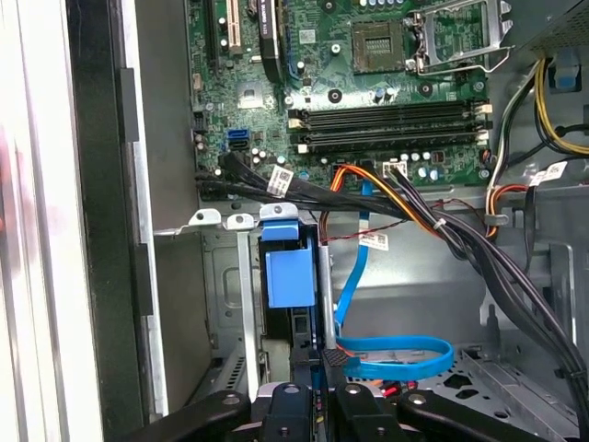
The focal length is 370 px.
**Question:** Depth check: which is nearer the camera, the disk @ (285, 276) or the spot at (444, 57)? Answer in JSON.
**Answer:** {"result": "disk @ (285, 276)"}

**Question:** how far the spot at (61, 60) from the disk @ (285, 276)
Report lengths in centimetres. Answer in JSON.
**Answer:** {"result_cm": 31.7}

**Question:** Given the spot at (61, 60) and the spot at (392, 173), return the one farther from the camera. Answer in JSON.
**Answer:** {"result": "spot at (61, 60)"}

**Question:** Estimate depth: the spot at (365, 45). Report lengths in centimetres. Answer in JSON.
**Answer:** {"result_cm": 30.1}

**Question:** How far does the spot at (338, 149) sit from the spot at (331, 325) (centimetres)? Answer in JSON.
**Answer:** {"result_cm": 16.2}

**Question:** Estimate the camera's range to the spot at (338, 149). Report lengths in centimetres. Answer in JSON.
**Answer:** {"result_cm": 29.6}

**Question:** What's the distance from my viewpoint to the spot at (84, 381) (centimetres)? Answer in JSON.
**Answer:** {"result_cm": 33.9}

**Question:** What's the as-the-crow-flies distance from the spot at (392, 173) to the spot at (365, 45) (centimetres)? Answer in JSON.
**Answer:** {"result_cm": 11.4}

